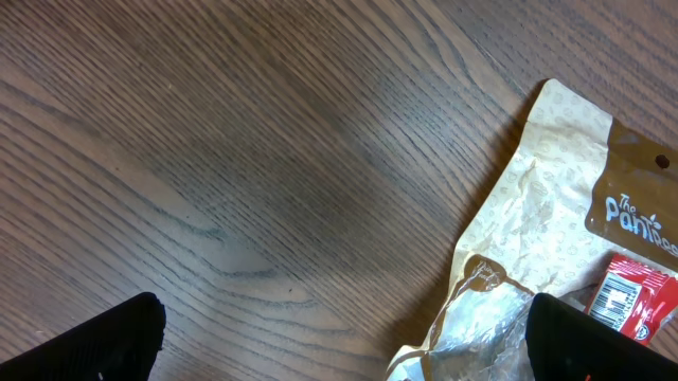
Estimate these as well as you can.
From the point at x=364, y=221, how far is the point at x=332, y=325? [centimeters] Write numbers in words.
Answer:
Seven centimetres.
Find the depth of the point at x=332, y=325. [centimeters] Write numbers in words.
Answer:
Twenty-one centimetres.
The point at x=189, y=327 from the point at x=636, y=150, distance? [centimeters] Write numbers in words.
Answer:
Twenty-seven centimetres.
Checking: how far is the point at x=593, y=265 from the point at x=516, y=28? [centimeters] Write numbers in words.
Answer:
Thirteen centimetres.
Can you tell how far the point at x=67, y=262 is from the camera? [centimeters] Write numbers in words.
Answer:
Twenty centimetres.
Camera distance of the point at x=516, y=28? [centimeters] Write numbers in words.
Answer:
Seventeen centimetres.
